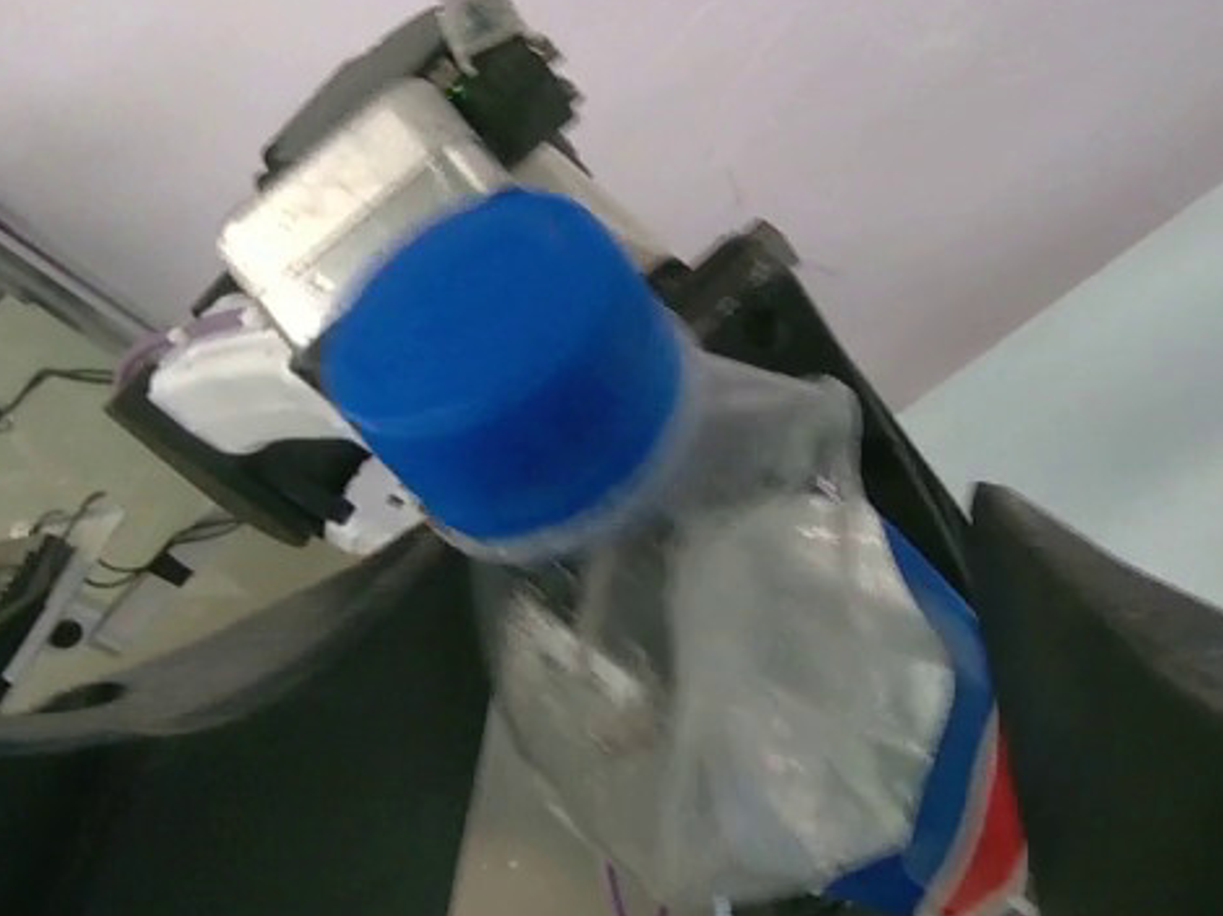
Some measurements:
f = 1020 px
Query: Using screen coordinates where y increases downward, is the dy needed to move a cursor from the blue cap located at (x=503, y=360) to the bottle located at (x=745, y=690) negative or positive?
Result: positive
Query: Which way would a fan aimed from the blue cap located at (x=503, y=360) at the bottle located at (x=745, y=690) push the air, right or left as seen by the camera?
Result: right
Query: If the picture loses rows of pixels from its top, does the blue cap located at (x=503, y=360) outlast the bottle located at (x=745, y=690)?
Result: no
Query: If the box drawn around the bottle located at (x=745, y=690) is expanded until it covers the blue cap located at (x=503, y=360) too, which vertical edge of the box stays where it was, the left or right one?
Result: right
